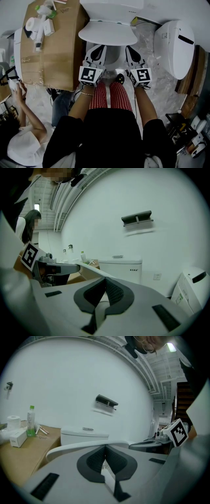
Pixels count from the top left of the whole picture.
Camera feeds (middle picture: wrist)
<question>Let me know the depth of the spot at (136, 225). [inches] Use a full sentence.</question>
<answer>The camera is separated from the spot at (136, 225) by 16.6 inches.</answer>
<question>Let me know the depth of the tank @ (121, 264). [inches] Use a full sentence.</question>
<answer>The camera is separated from the tank @ (121, 264) by 12.7 inches.</answer>
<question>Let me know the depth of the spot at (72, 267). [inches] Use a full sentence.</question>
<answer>The camera is separated from the spot at (72, 267) by 5.3 inches.</answer>
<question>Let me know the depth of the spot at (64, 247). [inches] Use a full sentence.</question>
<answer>The camera is separated from the spot at (64, 247) by 86.3 inches.</answer>
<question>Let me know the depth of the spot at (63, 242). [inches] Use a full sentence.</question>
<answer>The camera is separated from the spot at (63, 242) by 86.3 inches.</answer>
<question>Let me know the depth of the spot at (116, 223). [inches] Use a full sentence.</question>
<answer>The camera is separated from the spot at (116, 223) by 21.3 inches.</answer>
